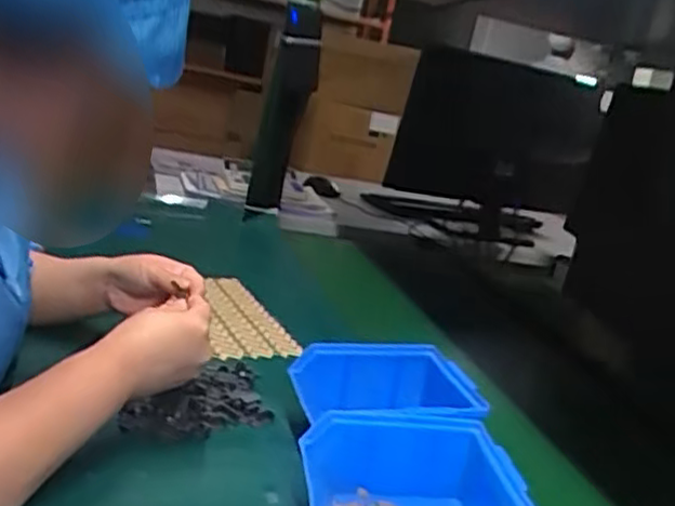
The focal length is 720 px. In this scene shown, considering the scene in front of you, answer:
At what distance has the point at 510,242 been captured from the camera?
5.192 feet

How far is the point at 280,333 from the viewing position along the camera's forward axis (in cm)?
79.1

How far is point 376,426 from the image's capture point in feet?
1.727

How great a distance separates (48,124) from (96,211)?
73 millimetres

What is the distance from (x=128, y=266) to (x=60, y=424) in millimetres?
190

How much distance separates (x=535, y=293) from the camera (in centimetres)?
138.4

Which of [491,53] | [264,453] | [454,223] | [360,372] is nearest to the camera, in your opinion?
[264,453]

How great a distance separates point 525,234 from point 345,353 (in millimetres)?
1211

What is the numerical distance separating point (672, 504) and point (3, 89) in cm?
108.0

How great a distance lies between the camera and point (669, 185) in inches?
42.86

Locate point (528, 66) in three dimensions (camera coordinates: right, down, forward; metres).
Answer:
(0.337, -0.330, 1.275)

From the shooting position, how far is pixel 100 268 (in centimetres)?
67.0

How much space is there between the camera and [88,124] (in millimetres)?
467

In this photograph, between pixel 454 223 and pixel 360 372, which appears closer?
pixel 360 372

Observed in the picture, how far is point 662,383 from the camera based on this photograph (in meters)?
1.105

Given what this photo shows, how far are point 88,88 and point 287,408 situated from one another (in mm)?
320

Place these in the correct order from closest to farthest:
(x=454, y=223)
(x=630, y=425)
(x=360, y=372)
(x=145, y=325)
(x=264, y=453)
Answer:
(x=145, y=325), (x=264, y=453), (x=360, y=372), (x=630, y=425), (x=454, y=223)

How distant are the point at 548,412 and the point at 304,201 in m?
0.581

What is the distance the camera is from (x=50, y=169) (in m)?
0.508

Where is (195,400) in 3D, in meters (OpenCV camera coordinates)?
(-0.121, 0.125, 0.613)

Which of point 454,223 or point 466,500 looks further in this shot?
point 454,223

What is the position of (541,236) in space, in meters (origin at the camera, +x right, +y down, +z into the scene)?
(0.488, -0.040, 1.728)

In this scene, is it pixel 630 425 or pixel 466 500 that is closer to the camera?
pixel 466 500
